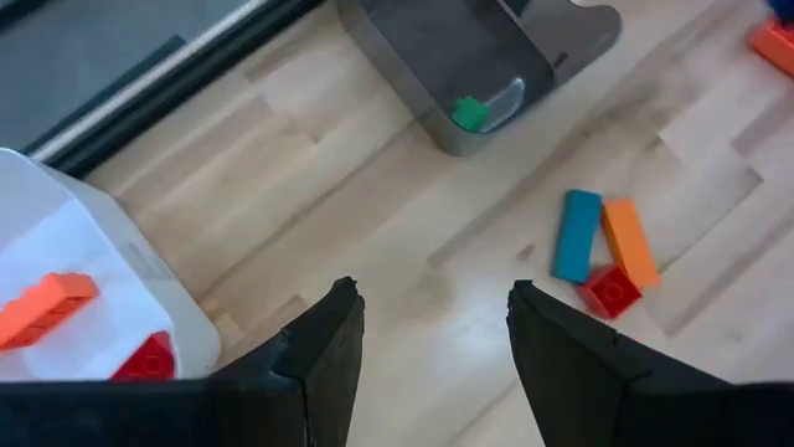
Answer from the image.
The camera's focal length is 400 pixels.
1. If you push the red block near (611, 293) toward the centre of the photo, on which side of it are you, left or right?
a: left
b: right
b: right
2. If I tell the robot to shift its gripper leftward in the camera frame, will that help it reach the red block near (611, 293)?
a: no
b: yes
a: no
3. Which way should the orange block near (629, 248) slide to get farther from the centre of the photo, right or left?
a: right
b: left
a: right
